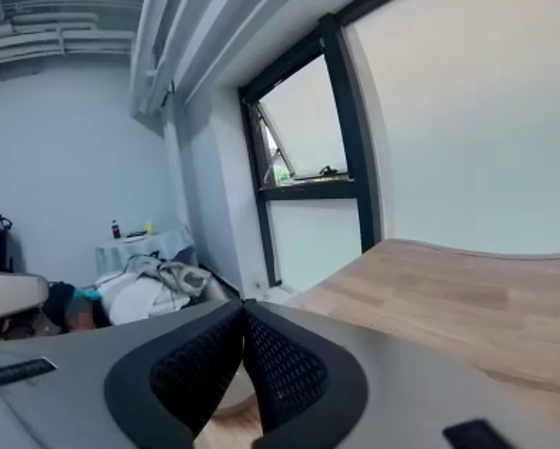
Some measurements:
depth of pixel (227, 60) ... 43.2 in
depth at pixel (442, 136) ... 28.8 in
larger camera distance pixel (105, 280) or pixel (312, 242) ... pixel (312, 242)
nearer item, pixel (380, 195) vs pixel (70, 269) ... pixel (380, 195)
